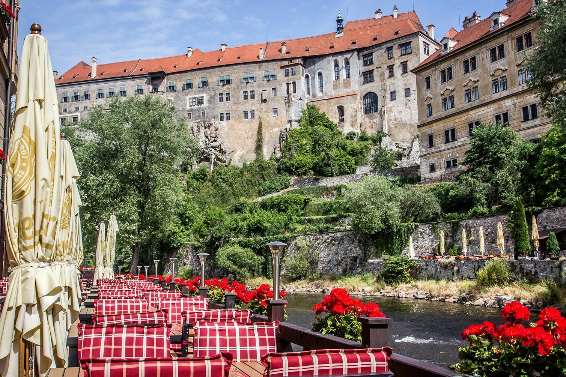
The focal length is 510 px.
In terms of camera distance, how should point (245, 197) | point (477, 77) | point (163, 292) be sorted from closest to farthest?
1. point (163, 292)
2. point (477, 77)
3. point (245, 197)

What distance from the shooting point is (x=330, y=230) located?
40508 millimetres

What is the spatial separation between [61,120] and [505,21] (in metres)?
49.7

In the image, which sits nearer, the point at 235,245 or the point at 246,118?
the point at 235,245

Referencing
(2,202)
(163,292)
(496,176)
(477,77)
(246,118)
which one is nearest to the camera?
(163,292)

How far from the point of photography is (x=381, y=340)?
4.77 metres

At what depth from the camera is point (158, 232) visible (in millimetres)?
28242

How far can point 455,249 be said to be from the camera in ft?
111

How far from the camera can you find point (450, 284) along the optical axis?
2872 cm

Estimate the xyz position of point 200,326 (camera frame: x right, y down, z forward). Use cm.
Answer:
(-70, 117, 433)

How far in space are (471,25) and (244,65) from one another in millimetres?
28983

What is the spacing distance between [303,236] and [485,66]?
19.8 m

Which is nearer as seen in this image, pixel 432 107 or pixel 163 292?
pixel 163 292

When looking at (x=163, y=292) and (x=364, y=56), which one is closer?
(x=163, y=292)

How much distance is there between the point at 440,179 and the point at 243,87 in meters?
33.1

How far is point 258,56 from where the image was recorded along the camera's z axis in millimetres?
70467

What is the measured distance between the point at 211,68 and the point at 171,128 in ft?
139

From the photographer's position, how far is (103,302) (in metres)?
6.39

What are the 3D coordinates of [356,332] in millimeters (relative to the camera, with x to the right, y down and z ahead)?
(867, 1720, 6171)

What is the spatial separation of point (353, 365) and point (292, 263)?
3750 centimetres

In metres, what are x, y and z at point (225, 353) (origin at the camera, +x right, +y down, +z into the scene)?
(-0.28, 0.81, 2.48)

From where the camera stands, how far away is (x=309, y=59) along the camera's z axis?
69.4 m

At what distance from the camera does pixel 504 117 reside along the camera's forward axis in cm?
4022
